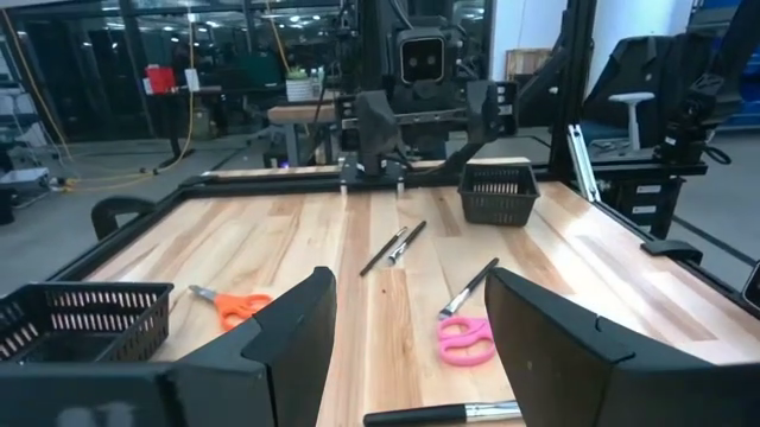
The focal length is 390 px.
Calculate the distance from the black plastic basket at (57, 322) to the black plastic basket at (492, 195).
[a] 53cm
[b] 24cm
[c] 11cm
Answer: a
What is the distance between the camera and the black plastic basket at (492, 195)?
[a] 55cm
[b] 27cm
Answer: a
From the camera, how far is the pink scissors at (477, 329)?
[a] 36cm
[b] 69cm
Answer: a
